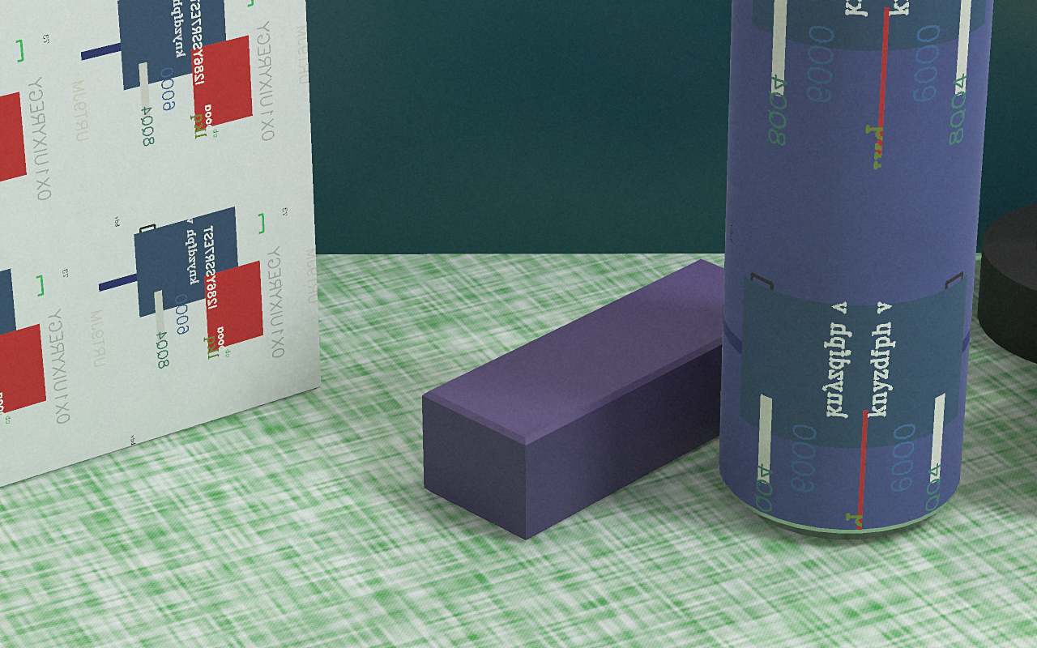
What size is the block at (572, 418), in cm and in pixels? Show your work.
Real size ~ 7.4 cm
Opposite edges: (427, 489), (721, 347)
Apparent size = sqrt((721 - 427)**2 + (489 - 347)**2) = 326 px
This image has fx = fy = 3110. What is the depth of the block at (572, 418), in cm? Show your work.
Distance from the camera = focal length * real size / apparent size = 3110 * 7.4 / 326 = 70.6 cm
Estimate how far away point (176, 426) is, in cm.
71.0
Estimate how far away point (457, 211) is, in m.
0.787
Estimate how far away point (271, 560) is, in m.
0.663
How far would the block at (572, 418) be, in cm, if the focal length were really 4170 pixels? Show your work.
Distance from the camera = focal length * real size / apparent size = 4170 * 7.4 / 326 = 94.7 cm
